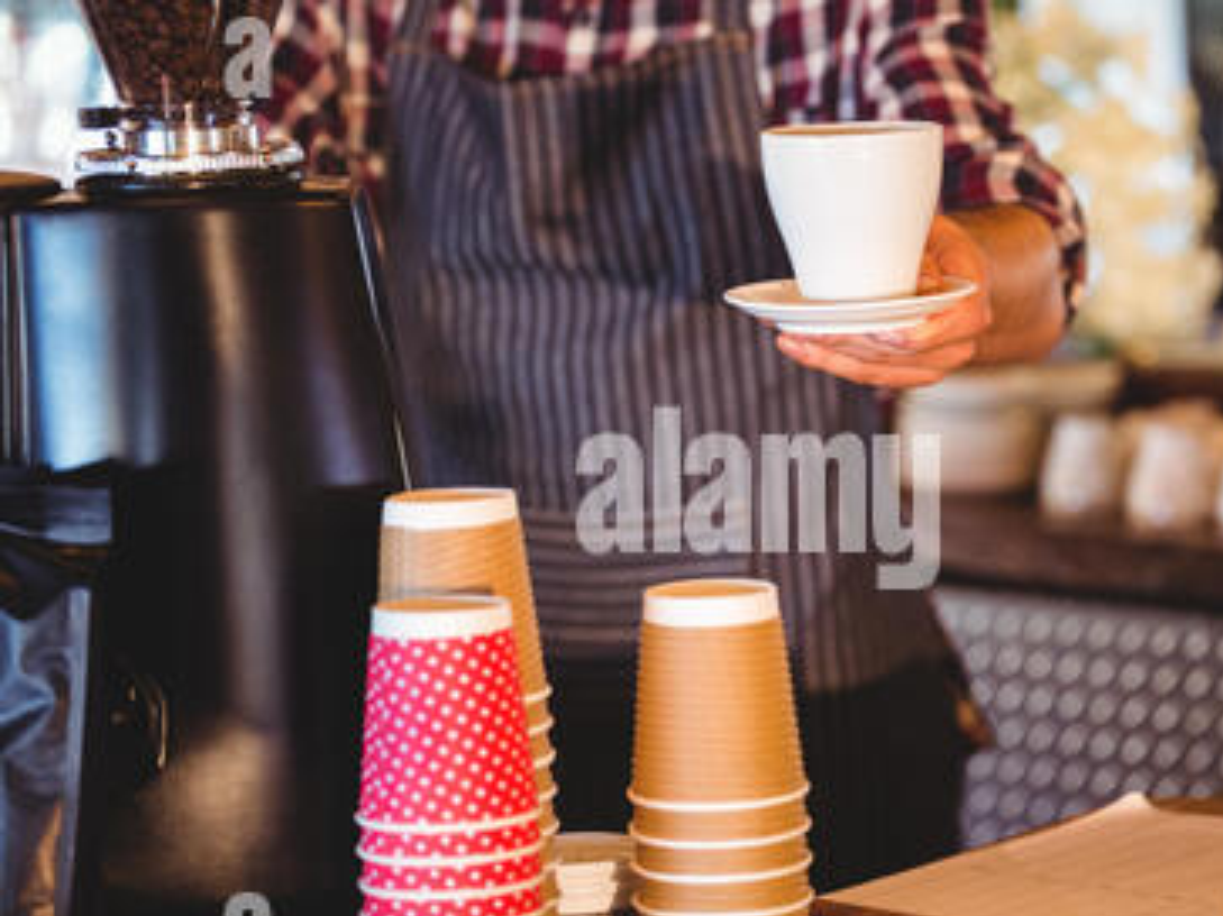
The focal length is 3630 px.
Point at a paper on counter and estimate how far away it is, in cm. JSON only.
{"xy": [1140, 877], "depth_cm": 184.3}
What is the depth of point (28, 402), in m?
1.690
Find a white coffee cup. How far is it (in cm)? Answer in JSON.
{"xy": [854, 203], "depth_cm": 182.5}
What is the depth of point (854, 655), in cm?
232.5
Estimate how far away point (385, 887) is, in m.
1.589
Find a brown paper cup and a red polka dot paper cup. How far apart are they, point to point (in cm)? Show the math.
Brown paper cup: pixel (715, 695), depth ≈ 161.9 cm
Red polka dot paper cup: pixel (443, 715), depth ≈ 157.1 cm
Offset across the image ≈ 11.8 cm
Depth offset = 161.9 - 157.1 = 4.8 cm
Distance = √(offset across the image² + depth offset²) = √(11.8² + 4.8²) = 12.7 cm
